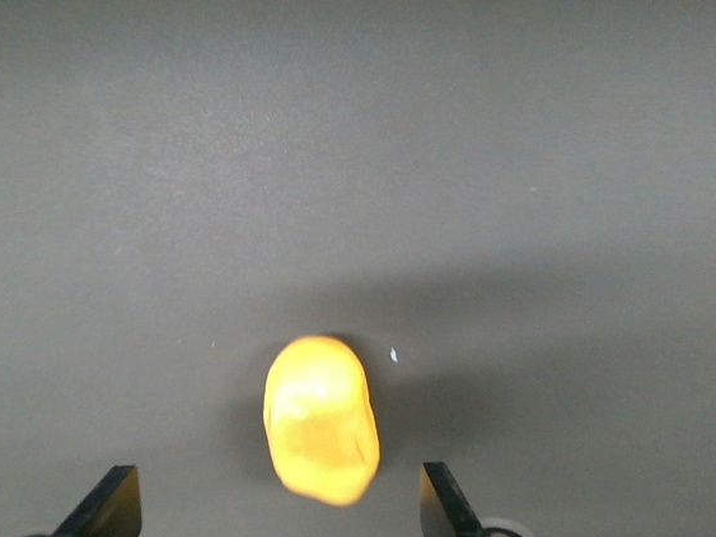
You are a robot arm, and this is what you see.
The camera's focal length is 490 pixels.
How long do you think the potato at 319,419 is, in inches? Best guess, 3.6 in.
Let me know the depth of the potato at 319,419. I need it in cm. It's about 25.2 cm away.
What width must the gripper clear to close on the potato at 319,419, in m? Maybe 0.057 m.
